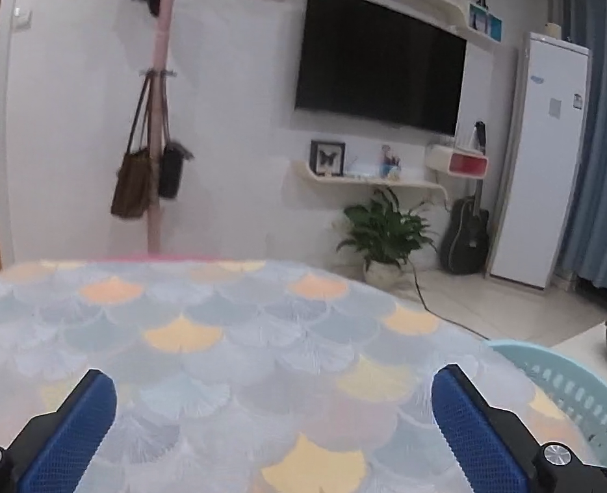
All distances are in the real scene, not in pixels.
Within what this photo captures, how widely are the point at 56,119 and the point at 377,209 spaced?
1.638 meters

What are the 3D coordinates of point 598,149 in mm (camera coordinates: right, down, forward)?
(2096, -698, 2199)

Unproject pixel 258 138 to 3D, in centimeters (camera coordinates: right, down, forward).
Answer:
(-20.1, -50.0, 179.9)

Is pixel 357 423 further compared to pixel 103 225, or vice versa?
pixel 103 225

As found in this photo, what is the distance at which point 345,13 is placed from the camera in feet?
5.520

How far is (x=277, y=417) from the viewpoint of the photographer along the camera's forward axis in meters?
0.226

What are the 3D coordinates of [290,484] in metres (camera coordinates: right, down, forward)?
(-0.005, 0.123, 0.180)

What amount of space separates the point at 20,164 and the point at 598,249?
11.213ft

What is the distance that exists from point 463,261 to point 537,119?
1.088 meters

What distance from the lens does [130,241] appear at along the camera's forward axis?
1677mm

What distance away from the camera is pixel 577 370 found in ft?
1.464

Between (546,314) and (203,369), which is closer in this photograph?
(203,369)

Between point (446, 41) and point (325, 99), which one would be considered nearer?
point (325, 99)

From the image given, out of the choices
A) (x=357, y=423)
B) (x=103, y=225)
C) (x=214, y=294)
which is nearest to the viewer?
(x=357, y=423)

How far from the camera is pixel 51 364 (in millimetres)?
230

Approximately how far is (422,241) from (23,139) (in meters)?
1.983

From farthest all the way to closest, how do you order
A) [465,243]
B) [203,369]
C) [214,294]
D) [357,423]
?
[465,243]
[214,294]
[203,369]
[357,423]

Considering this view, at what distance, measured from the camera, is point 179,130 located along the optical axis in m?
1.624

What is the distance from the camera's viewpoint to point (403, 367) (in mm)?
286

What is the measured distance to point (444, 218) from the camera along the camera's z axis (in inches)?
98.43

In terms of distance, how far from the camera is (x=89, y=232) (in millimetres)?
1575

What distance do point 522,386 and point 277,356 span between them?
0.195m

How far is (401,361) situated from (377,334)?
3.8 centimetres
